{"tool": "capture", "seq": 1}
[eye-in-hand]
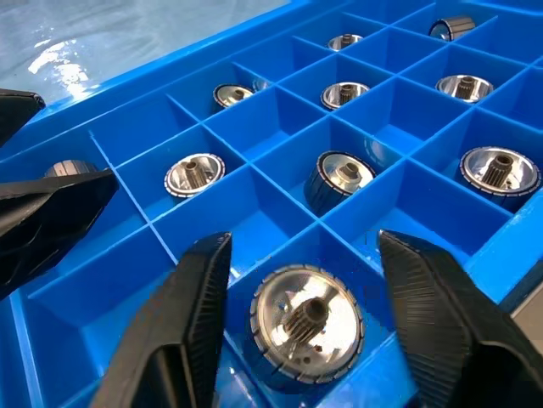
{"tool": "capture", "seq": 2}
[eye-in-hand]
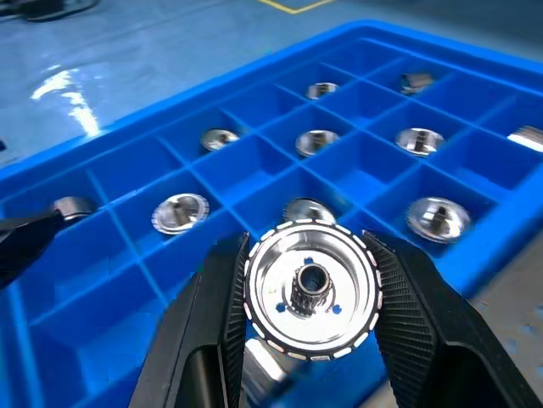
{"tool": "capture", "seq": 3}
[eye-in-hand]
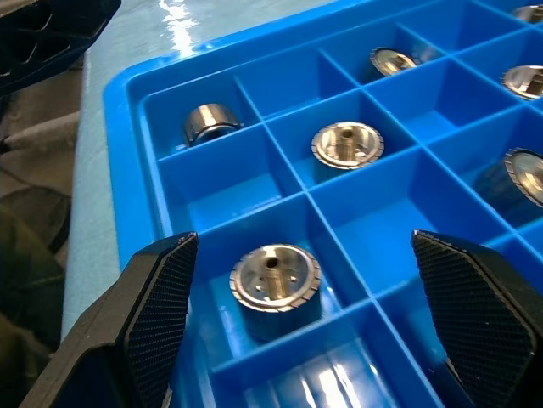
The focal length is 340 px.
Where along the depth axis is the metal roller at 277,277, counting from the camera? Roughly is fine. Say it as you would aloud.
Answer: Five inches
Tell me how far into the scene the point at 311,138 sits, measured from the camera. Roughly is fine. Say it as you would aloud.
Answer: Seven inches
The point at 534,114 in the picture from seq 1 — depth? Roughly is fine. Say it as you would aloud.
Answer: Eight inches
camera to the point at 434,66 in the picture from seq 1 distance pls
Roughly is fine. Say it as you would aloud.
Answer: Nine inches
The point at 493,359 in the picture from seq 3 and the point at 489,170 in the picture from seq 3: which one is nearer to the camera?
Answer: The point at 493,359 in the picture from seq 3
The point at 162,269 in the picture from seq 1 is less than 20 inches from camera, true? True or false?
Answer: True
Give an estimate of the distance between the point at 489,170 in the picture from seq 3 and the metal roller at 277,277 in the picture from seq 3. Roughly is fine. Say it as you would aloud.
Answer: Four inches
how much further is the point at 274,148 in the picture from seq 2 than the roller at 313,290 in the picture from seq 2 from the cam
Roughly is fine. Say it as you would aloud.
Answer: Six inches
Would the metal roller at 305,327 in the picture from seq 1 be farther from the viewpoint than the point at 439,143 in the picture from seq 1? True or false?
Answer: False
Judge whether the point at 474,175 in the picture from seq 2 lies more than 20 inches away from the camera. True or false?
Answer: False
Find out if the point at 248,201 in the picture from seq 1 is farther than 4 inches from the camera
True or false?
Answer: True
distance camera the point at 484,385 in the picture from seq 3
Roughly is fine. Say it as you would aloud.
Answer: Three inches
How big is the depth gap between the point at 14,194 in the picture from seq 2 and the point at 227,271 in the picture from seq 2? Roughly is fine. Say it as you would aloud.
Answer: Five inches
